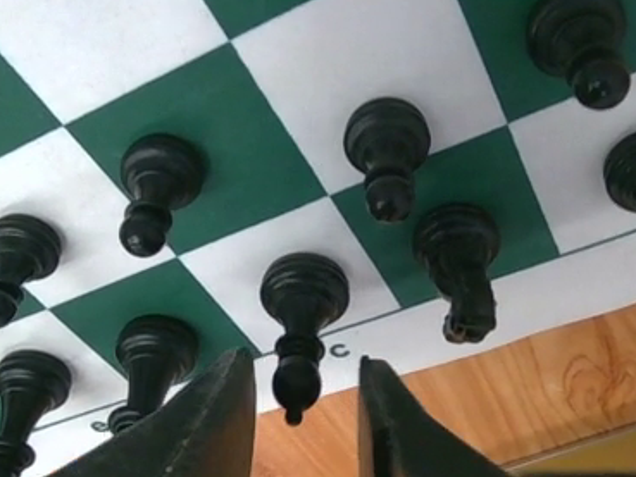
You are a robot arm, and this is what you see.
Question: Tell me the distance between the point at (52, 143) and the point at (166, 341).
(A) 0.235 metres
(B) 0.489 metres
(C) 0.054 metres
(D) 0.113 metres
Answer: (C) 0.054 metres

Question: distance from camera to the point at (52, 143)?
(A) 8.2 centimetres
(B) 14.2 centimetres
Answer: (B) 14.2 centimetres

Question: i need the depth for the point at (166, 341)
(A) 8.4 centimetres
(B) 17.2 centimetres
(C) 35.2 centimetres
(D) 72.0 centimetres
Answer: (B) 17.2 centimetres

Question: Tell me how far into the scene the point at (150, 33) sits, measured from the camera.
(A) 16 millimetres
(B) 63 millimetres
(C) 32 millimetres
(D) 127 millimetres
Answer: (D) 127 millimetres

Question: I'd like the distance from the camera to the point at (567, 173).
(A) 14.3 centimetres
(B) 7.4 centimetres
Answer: (A) 14.3 centimetres

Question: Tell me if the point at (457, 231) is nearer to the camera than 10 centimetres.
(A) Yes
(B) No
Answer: (B) No

